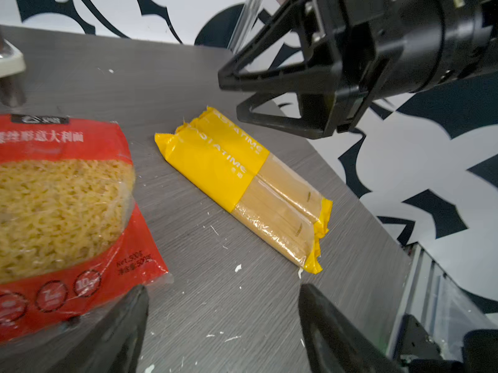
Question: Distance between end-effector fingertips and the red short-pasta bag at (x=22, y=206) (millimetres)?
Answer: 199 millimetres

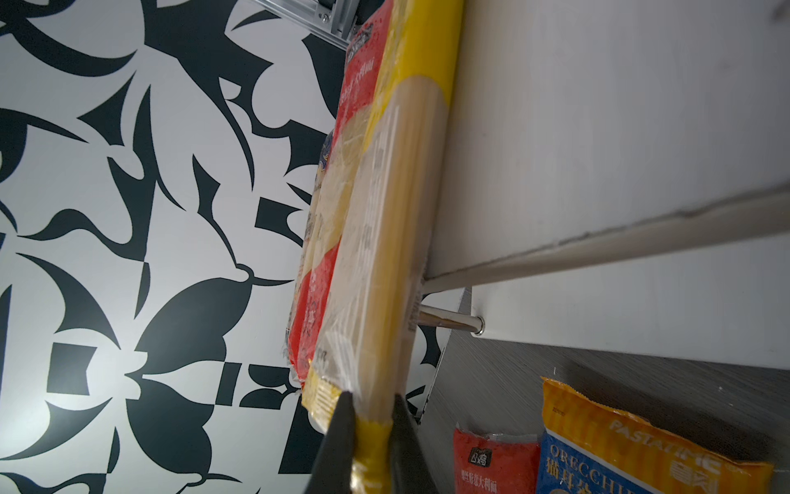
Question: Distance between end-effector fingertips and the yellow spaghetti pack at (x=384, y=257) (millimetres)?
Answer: 49 millimetres

